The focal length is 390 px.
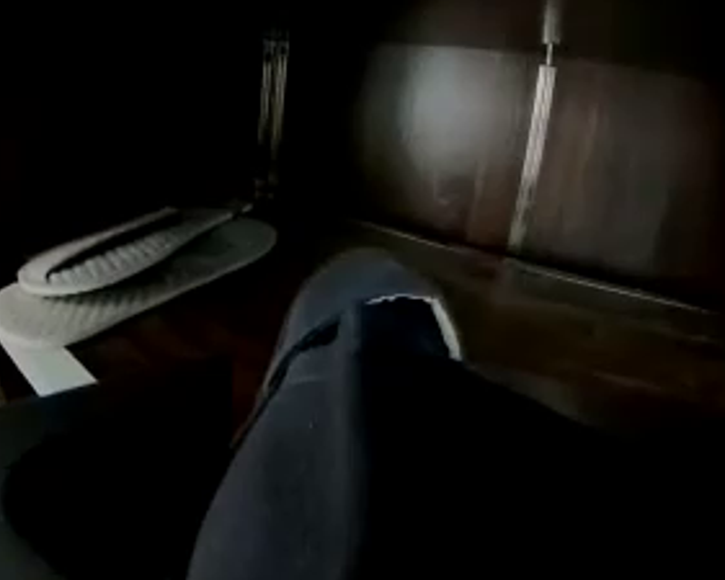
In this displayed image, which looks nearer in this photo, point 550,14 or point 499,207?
point 550,14

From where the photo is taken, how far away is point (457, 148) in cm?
41.5

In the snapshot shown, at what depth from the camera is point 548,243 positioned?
0.42 metres

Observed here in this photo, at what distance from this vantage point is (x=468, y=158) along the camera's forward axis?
41.5cm

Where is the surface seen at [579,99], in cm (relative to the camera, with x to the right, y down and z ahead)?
(22.9, -18.1, 34.1)

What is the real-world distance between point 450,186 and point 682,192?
252mm

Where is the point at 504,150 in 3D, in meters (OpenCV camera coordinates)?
(0.158, -0.145, 0.395)

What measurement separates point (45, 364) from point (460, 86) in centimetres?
44.5

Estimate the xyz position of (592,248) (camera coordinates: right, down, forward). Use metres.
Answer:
(0.251, -0.034, 0.401)

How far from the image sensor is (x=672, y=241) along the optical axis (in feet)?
1.19

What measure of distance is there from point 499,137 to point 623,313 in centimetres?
21.9

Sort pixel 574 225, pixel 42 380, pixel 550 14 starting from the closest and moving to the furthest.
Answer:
pixel 42 380 < pixel 550 14 < pixel 574 225

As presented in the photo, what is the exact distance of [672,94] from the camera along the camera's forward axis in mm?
302

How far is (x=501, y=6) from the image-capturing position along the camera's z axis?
32.7cm

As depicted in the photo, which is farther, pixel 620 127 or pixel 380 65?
pixel 380 65

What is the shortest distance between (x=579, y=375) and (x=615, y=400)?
3.1cm

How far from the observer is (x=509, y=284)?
38.9 cm

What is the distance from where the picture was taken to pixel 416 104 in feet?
1.36

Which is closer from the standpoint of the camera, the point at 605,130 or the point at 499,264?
the point at 605,130

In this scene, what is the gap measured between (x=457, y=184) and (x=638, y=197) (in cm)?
19.7

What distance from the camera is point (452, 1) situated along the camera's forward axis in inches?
13.52

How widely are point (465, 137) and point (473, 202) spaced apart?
0.245 ft

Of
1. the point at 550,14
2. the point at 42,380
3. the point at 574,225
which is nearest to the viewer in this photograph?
the point at 42,380
